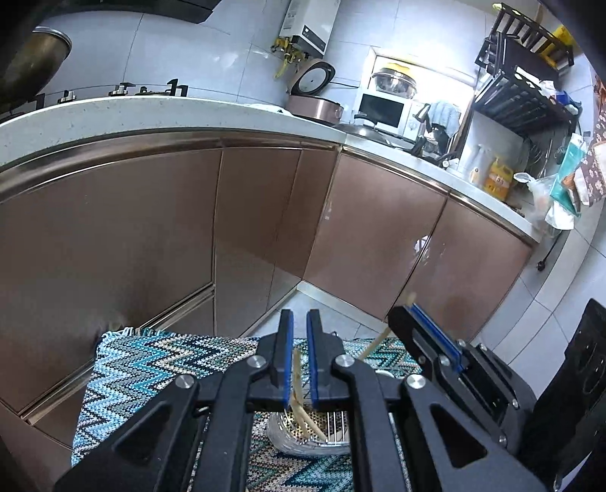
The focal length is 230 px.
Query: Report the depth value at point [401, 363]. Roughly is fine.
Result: 15in
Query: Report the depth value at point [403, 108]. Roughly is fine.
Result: 41in
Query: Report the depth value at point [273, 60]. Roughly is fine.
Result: 37in
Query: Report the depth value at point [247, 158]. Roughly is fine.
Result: 17in
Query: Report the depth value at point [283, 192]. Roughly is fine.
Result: 24in
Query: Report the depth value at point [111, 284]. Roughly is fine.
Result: 10in
